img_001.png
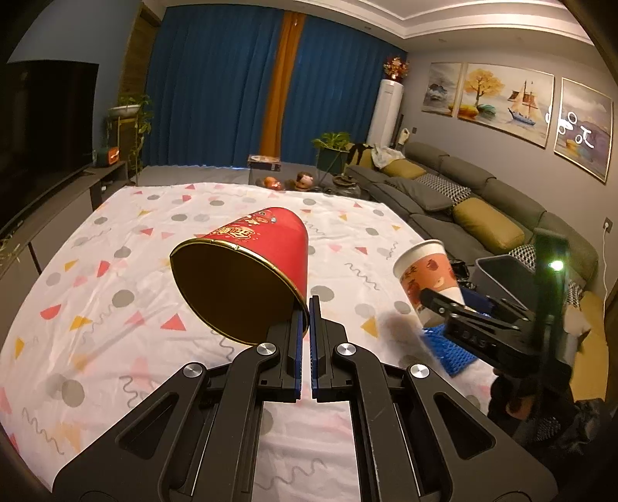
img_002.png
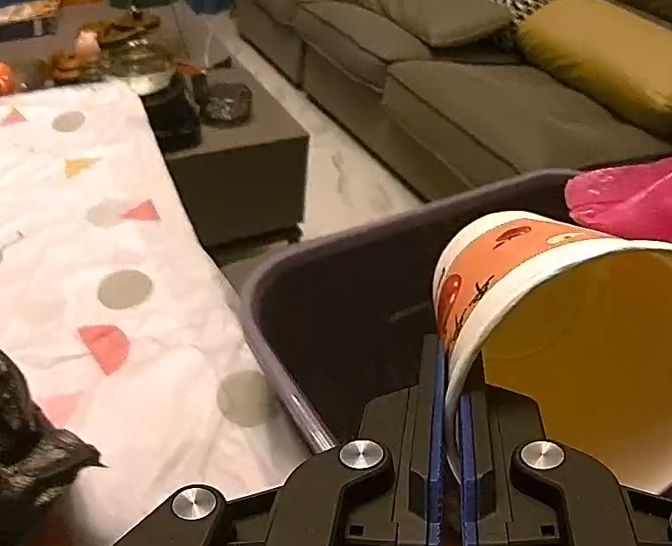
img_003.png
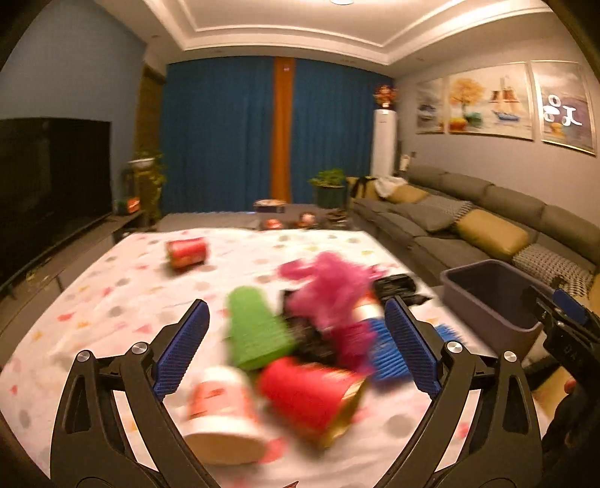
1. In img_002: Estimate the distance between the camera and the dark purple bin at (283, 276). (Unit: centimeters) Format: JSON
{"value_cm": 23.4}
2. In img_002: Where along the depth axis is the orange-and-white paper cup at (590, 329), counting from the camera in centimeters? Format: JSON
{"value_cm": 14.2}
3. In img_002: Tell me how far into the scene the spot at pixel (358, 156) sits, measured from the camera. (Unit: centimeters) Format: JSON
{"value_cm": 169.0}
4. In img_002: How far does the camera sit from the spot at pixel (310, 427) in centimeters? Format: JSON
{"value_cm": 16.7}
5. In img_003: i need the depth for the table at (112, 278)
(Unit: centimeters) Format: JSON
{"value_cm": 36.3}
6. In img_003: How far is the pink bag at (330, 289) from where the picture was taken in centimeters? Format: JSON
{"value_cm": 24.6}
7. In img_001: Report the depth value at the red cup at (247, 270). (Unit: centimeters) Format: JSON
{"value_cm": 15.8}
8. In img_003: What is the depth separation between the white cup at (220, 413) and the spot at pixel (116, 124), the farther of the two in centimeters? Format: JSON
{"value_cm": 139.1}
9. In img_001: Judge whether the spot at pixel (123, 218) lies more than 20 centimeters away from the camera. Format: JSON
{"value": true}
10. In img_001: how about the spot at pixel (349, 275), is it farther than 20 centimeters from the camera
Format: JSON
{"value": true}
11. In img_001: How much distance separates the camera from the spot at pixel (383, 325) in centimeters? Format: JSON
{"value_cm": 27.2}
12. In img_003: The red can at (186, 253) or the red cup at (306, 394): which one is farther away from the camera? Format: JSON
{"value": "red can"}
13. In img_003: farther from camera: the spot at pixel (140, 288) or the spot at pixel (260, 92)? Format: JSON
{"value": "spot at pixel (260, 92)"}
